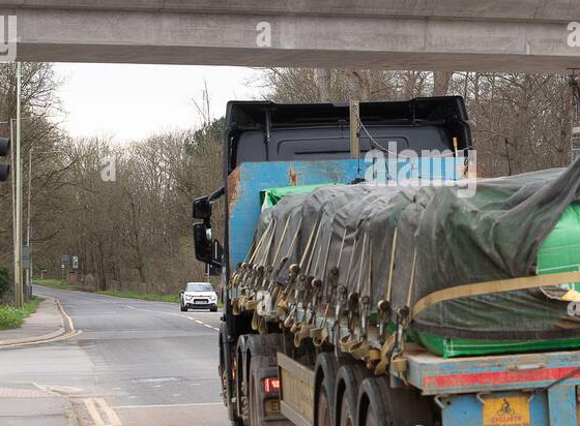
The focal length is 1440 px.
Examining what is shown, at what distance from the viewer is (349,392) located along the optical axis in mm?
9265

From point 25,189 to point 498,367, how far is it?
61.9 m

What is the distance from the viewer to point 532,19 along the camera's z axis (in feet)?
109

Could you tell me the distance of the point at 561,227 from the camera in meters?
7.71

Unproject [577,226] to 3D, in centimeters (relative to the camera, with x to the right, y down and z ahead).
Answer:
(156, 8, 774)

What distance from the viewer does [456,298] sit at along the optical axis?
7.53m

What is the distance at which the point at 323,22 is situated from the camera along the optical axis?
3324 centimetres

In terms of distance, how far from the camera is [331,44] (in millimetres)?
33313

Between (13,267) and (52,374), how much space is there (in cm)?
3841

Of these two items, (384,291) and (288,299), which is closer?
(384,291)

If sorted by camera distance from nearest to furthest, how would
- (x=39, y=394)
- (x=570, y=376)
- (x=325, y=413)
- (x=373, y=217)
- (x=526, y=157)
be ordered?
(x=570, y=376) → (x=373, y=217) → (x=325, y=413) → (x=39, y=394) → (x=526, y=157)

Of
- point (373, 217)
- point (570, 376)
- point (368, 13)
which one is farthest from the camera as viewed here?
point (368, 13)

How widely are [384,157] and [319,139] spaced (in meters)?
1.29

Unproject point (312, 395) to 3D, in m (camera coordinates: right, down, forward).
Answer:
(0.17, 1.41, 11.13)

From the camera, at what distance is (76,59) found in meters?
34.2

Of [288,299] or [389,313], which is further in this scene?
[288,299]

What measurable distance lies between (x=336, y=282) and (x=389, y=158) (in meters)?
6.61

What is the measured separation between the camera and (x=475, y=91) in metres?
53.3

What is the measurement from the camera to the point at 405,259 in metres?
7.98

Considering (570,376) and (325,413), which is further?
(325,413)

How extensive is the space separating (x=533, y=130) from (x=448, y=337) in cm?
3907

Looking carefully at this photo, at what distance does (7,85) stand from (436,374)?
181 ft

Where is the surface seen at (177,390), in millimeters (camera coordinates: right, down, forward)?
(-1806, 2872, 23562)
